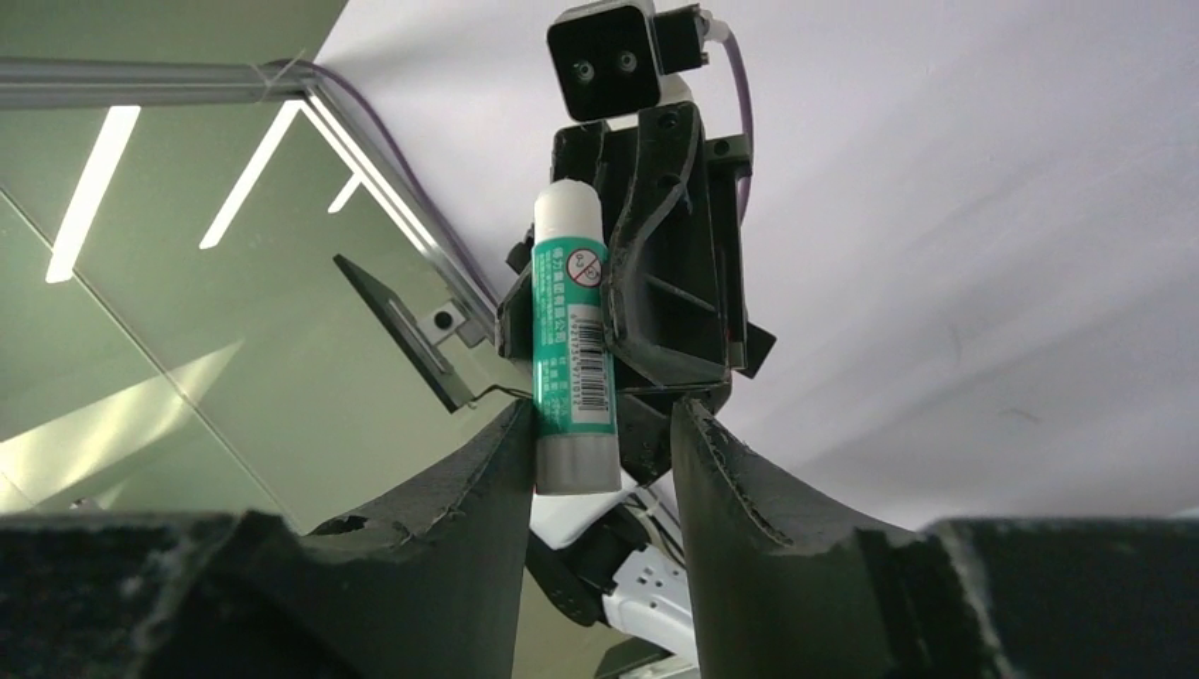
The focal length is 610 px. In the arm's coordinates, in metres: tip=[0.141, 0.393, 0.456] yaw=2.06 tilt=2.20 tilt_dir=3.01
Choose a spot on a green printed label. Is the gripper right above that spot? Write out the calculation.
Green printed label: pixel (571, 361)
Going straight down, the gripper lands at: (602, 412)
Error right in the picture ≈ 0.004 m
Error up in the picture ≈ -0.010 m (measured in the arm's xy plane; from this camera angle, the point appears above the landing spot)
Picture right, in the arm's axes = (cos(yaw), sin(yaw)) = (cos(2.06), sin(2.06)) = (-0.470, 0.883)
Picture up, in the arm's axes = (-sin(yaw), cos(yaw)) = (-0.883, -0.470)
Move = error right * picture right + error up * picture up = 0.004 * (-0.470, 0.883) + (-0.010) * (-0.883, -0.470) = (0.007, 0.008) m
Goal = tip + move = (0.141, 0.393) + (0.007, 0.008) = (0.148, 0.401) m
Distance to move = sqrt(0.007^2 + 0.008^2) = 0.011 m
Lined up (within 0.02 m)? 0.011 < 0.02, so yes
